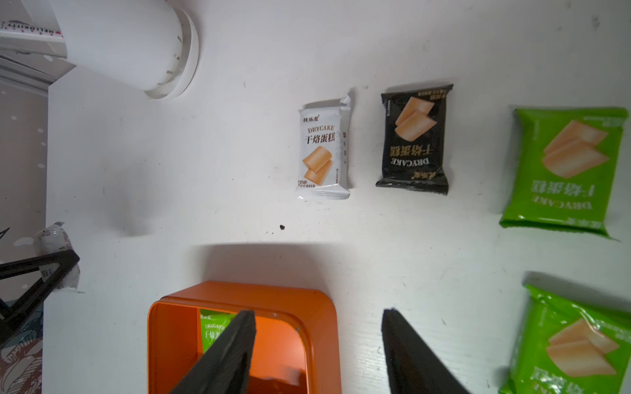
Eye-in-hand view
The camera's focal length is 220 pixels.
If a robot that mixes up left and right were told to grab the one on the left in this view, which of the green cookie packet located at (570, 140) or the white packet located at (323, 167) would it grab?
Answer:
the green cookie packet
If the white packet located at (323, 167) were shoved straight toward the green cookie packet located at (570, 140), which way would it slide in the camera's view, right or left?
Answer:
right
